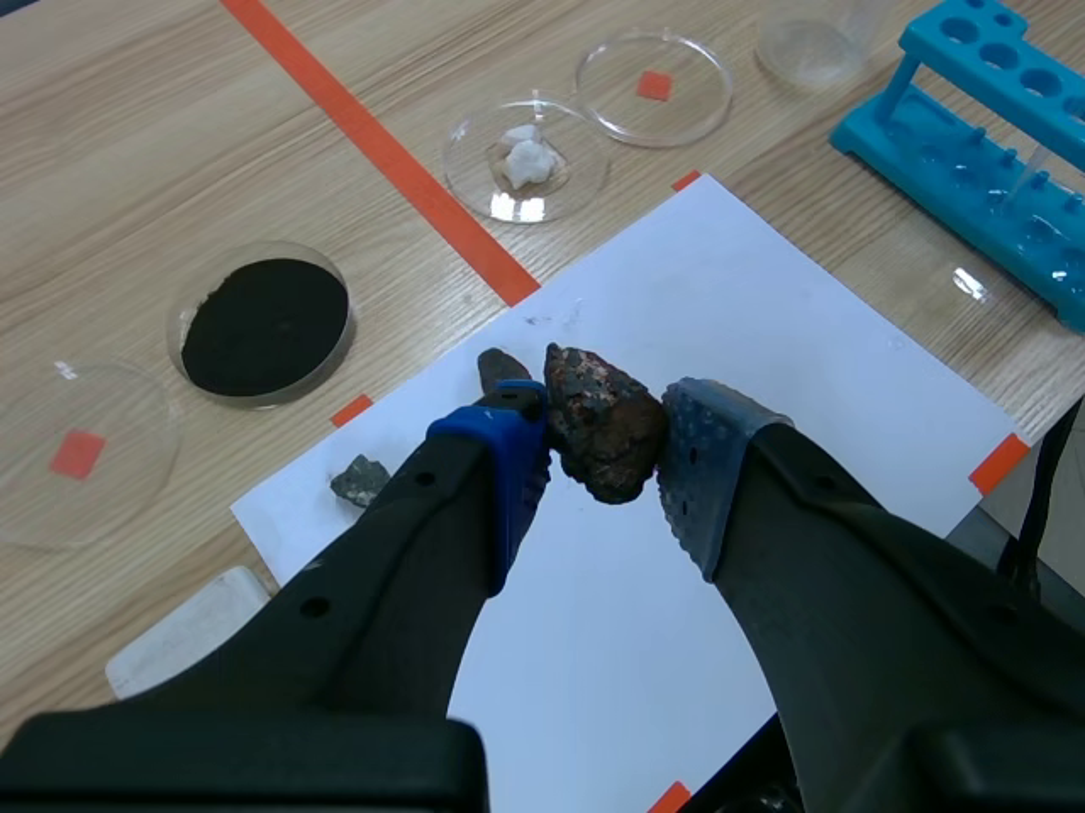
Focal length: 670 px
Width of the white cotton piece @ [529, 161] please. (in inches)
approximately 0.9 inches
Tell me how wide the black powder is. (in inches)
approximately 3.2 inches
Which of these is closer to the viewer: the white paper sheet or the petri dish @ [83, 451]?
the white paper sheet
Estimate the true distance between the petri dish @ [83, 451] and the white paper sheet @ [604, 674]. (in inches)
approximately 9.9 inches
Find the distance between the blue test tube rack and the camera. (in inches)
approximately 13.8 inches
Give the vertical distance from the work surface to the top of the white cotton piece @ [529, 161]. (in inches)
approximately 0.6 inches
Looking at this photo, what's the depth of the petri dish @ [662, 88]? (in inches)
approximately 15.5 inches
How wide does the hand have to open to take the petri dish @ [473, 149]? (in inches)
approximately 3.6 inches
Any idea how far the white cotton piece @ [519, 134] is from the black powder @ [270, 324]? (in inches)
approximately 6.6 inches
